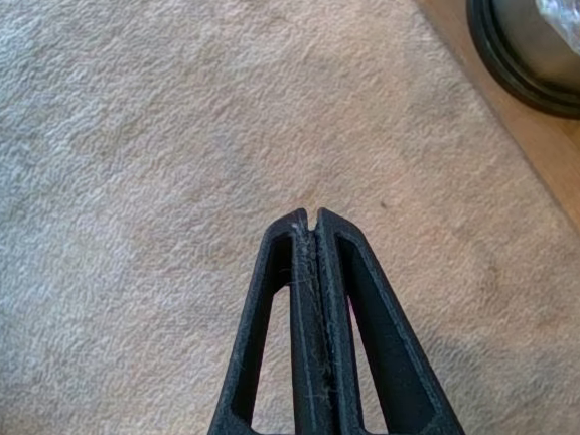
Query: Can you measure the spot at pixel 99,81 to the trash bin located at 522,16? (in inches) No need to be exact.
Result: 16 inches
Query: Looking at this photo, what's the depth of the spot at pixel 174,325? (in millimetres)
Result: 634 millimetres
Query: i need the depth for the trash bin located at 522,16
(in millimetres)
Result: 635 millimetres
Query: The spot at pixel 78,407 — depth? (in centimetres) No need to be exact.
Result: 62 centimetres
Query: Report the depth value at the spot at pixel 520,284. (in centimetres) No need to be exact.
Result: 66 centimetres
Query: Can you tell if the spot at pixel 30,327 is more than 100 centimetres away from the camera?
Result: No
